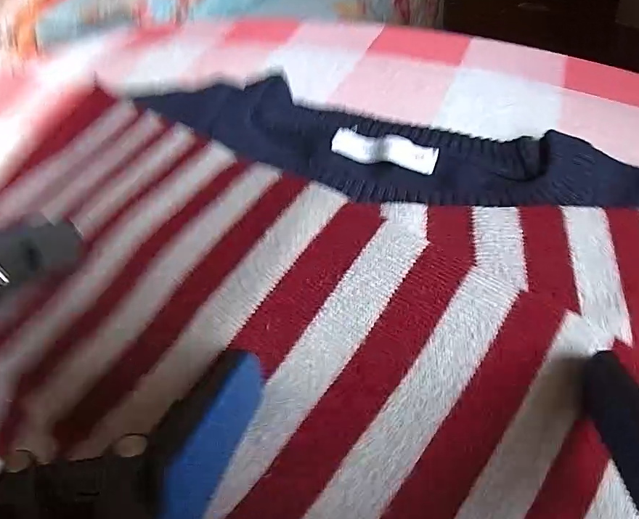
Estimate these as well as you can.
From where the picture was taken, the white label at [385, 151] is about 18 centimeters away.
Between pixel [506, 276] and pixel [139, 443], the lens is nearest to pixel [139, 443].
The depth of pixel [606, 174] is 15 centimeters.
